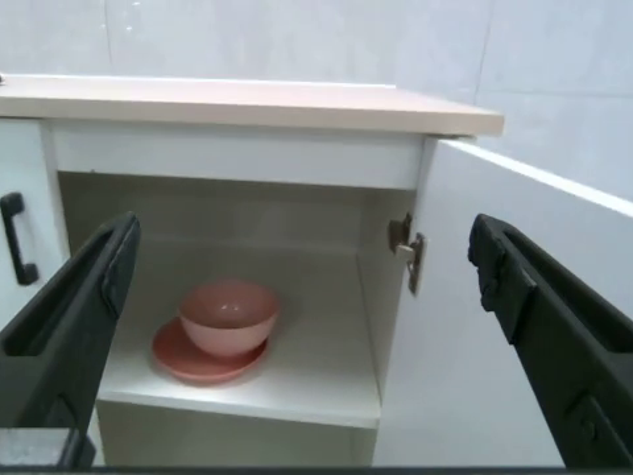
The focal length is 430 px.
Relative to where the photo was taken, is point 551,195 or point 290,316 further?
point 290,316

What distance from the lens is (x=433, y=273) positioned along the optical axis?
1.191 ft

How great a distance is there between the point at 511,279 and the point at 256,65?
89.7 centimetres

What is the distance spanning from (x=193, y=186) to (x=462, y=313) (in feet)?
2.172

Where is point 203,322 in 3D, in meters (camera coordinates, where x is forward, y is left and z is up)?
(0.612, 0.166, -0.126)

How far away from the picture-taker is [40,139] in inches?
14.36

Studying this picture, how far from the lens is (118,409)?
775 millimetres

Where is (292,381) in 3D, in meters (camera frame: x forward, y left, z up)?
(0.545, 0.032, -0.186)

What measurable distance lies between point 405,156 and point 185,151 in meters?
0.199

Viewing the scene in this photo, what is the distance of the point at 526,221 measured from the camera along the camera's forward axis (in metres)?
0.244

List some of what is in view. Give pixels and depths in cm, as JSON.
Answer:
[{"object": "bowl", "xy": [228, 316], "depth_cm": 63.4}]

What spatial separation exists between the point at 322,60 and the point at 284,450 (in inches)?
30.15

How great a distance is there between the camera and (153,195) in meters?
0.869

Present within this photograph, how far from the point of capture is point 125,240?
103mm

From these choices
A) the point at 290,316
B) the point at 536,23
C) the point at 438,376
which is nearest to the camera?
the point at 438,376

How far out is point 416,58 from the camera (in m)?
0.891

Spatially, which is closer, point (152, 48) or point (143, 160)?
point (143, 160)

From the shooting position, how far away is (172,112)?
0.355 meters
